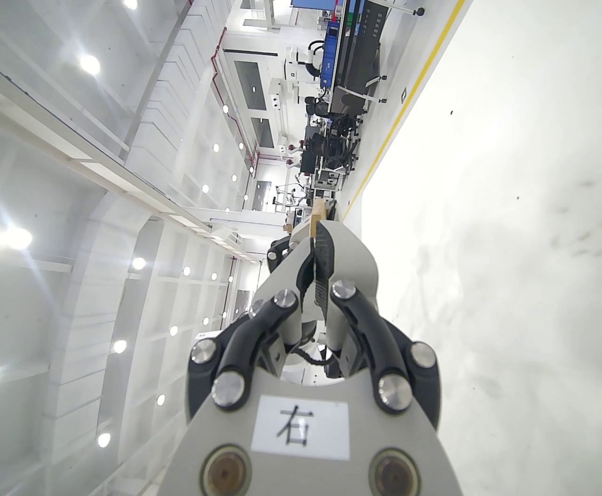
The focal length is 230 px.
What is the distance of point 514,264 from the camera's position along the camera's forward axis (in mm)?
171

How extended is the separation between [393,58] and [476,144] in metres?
3.371

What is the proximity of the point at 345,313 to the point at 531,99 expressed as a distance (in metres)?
0.218

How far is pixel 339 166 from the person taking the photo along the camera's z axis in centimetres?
494.4

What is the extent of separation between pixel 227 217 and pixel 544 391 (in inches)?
231.93

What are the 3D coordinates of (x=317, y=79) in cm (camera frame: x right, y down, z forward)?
(15.9, -263.8, 363.9)

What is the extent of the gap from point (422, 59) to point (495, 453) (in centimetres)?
265.0

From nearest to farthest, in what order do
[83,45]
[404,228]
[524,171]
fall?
1. [524,171]
2. [404,228]
3. [83,45]

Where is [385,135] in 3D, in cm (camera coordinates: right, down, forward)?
(98.5, -130.7, 282.4)

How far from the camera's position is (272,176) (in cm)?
744.9

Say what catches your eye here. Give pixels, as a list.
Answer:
- key (310,251)

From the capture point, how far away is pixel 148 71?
436.1cm

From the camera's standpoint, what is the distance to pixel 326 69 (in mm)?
2674

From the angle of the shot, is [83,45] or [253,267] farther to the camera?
[253,267]

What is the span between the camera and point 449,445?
0.737ft

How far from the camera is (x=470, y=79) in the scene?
230 millimetres

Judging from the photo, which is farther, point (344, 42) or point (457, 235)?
point (344, 42)

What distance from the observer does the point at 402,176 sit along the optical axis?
390 millimetres
